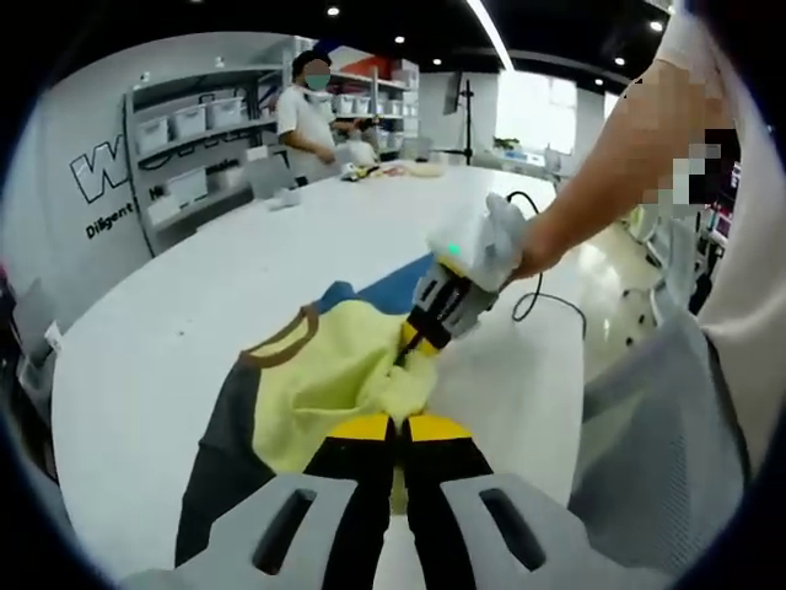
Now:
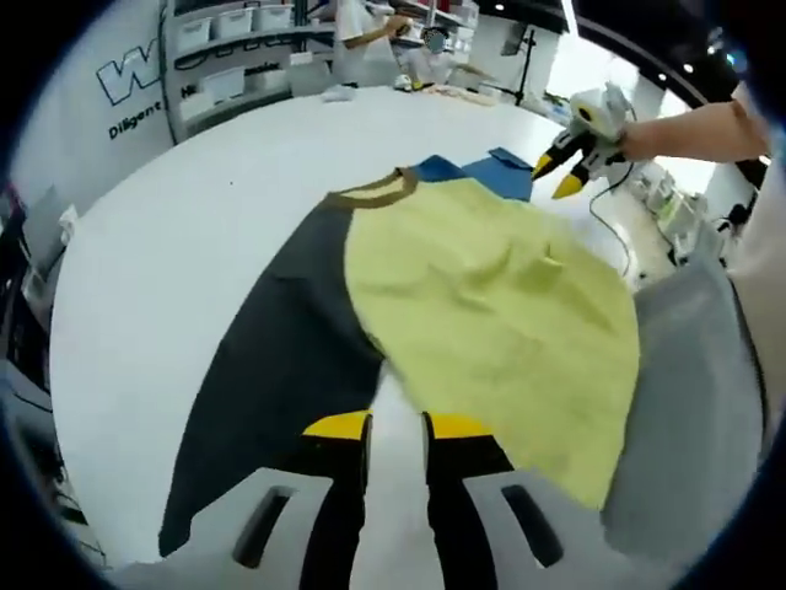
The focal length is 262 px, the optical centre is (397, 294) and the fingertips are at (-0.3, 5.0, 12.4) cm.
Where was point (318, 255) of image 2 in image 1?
[234, 426]
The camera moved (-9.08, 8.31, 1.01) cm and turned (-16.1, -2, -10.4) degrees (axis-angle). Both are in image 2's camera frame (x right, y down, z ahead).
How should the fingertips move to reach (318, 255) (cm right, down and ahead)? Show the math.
In image 1: (234, 426)
Lens distortion: too large to triangulate
Estimated depth ~ 25.3 cm
Right of the camera ~ -8.0 cm
Down from the camera ~ -4.0 cm
Offset = (right, down, depth) - fingertips = (-8.0, -4.0, 25.3) - (-0.3, 5.0, 12.4) = (-7.7, -9.0, 12.9) cm
Between the fingers? no
